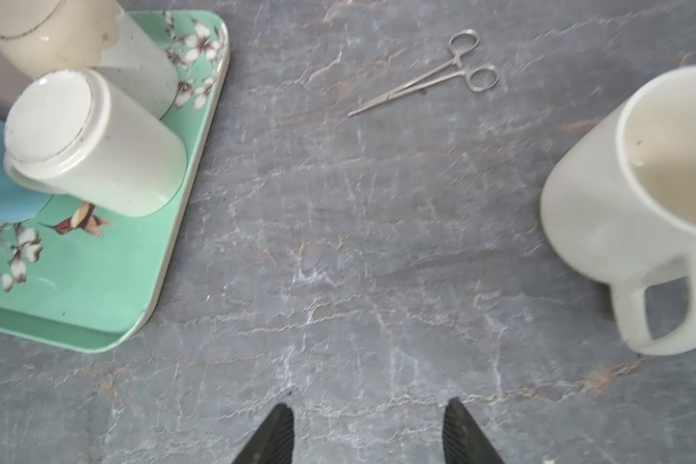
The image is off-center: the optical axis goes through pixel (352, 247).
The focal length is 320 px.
Q: hey, could you tell me where the mug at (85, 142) is compared to the gripper's fingertips? i'd like x, y, z in centimetres, with the camera's axes being x right, y up, z backward.
A: (-18.6, 11.3, -11.5)
